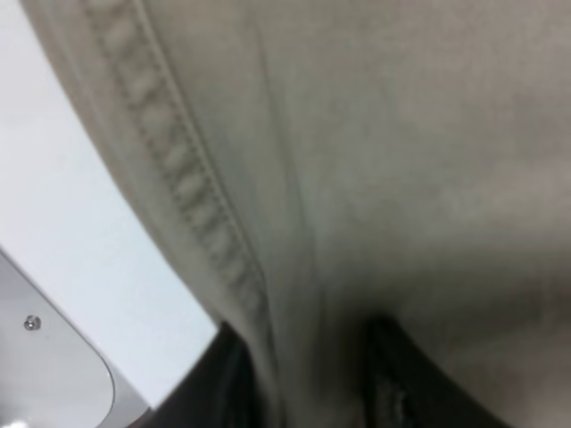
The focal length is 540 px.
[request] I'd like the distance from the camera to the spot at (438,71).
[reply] 8.3 cm
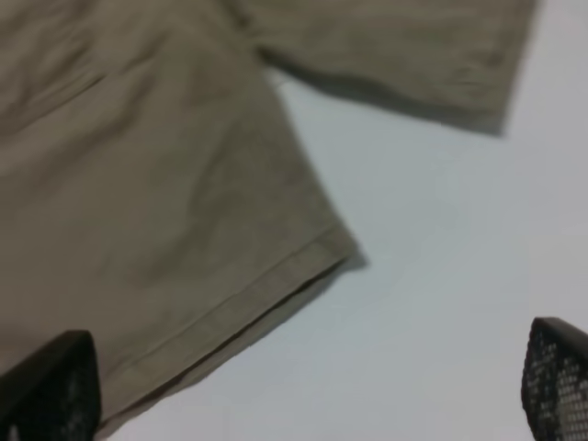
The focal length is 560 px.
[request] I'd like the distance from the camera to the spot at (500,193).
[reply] 39.8 cm
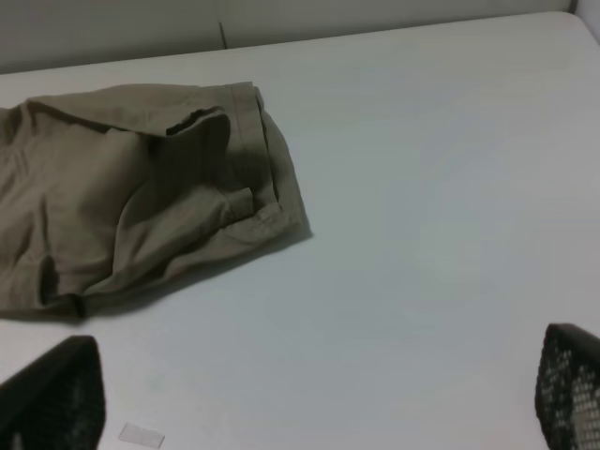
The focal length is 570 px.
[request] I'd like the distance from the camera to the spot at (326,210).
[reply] 50.3 cm
